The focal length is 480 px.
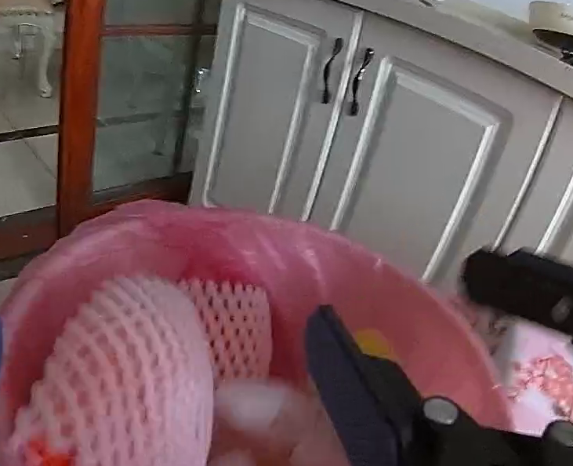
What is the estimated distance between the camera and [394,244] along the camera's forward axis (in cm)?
88.7

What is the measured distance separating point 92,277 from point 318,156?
762 mm

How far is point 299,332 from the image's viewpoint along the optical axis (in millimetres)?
313

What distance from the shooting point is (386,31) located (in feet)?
2.52

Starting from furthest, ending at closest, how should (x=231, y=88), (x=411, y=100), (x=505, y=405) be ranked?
(x=231, y=88), (x=411, y=100), (x=505, y=405)

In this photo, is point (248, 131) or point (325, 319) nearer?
point (325, 319)

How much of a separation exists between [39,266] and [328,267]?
0.17 meters

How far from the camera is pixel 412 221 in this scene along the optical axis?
0.85 meters

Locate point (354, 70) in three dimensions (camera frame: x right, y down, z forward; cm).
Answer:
(13.3, -28.5, 83.4)

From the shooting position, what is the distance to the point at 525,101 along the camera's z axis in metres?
0.65

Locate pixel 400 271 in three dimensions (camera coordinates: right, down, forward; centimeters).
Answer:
(6.9, 2.3, 28.2)

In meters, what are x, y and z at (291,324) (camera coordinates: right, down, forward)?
(0.005, 0.059, 0.312)

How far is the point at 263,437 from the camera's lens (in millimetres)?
224

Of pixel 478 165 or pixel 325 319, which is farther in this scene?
pixel 478 165

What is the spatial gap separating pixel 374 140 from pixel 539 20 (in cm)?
45.3

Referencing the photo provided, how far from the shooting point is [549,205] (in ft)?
2.19

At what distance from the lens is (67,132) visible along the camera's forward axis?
1.04 meters

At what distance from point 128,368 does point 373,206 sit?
772 millimetres

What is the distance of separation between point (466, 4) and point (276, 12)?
1.877 feet

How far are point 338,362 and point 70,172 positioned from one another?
1156 mm

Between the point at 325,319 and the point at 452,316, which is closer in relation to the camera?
the point at 325,319

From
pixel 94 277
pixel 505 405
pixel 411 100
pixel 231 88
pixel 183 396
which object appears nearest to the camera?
pixel 183 396

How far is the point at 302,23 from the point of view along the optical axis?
2.879 ft
